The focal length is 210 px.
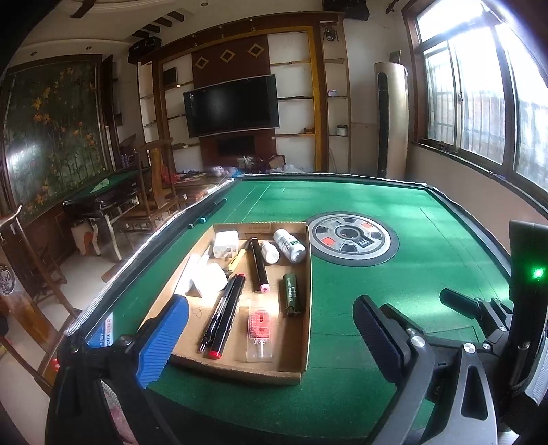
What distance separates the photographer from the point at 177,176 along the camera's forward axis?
2.686m

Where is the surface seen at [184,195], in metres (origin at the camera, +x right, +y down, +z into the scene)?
(-0.746, -0.347, 1.684)

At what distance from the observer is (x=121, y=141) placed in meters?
2.632

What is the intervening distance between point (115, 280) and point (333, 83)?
254.8 centimetres

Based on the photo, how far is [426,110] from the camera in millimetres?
1439

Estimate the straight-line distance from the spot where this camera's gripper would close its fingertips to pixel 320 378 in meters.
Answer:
0.143

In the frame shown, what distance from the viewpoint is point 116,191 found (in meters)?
1.399

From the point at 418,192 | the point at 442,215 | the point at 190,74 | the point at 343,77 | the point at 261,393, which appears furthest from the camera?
the point at 190,74

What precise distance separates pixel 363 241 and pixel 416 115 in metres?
2.159

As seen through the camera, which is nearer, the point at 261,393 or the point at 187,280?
the point at 261,393

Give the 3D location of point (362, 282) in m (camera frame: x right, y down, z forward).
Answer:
(0.148, 0.074, 0.309)

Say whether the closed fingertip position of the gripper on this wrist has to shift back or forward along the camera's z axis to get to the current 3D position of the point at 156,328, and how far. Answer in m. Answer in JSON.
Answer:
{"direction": "back", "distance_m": 0.055}

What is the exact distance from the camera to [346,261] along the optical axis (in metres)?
0.359

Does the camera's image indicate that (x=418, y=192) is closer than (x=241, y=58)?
Yes

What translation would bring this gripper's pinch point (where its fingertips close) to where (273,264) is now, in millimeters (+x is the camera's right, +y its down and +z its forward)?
(6, 14, 230)

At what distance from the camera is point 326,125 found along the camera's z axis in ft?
6.953

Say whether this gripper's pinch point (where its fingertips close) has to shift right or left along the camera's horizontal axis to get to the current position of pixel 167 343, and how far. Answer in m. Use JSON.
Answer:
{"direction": "left", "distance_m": 0.047}

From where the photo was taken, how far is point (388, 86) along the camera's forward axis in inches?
56.14

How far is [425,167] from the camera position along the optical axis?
1.551 metres

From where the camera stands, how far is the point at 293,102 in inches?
83.20

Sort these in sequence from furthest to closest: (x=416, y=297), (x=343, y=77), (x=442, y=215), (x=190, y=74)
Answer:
(x=190, y=74) → (x=343, y=77) → (x=442, y=215) → (x=416, y=297)

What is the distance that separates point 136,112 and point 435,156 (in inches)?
155.11

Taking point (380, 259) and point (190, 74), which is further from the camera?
point (190, 74)

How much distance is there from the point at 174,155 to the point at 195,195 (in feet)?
5.132

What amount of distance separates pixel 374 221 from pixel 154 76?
11.079 feet

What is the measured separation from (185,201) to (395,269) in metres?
1.690

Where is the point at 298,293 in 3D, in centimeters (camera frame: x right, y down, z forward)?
(4.0, 8.2, 28.8)
